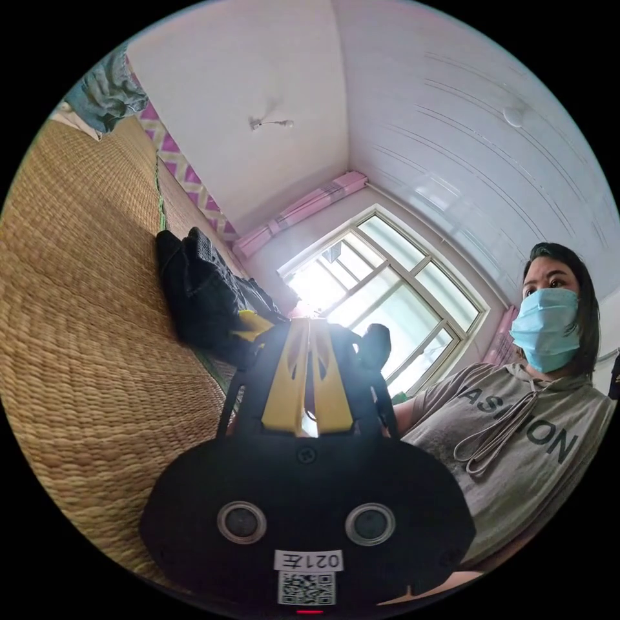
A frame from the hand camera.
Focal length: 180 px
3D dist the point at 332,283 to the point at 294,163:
2.44 m
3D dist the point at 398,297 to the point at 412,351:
1.00 m
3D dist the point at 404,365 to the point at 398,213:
3.03 m
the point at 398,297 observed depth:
3.12 m
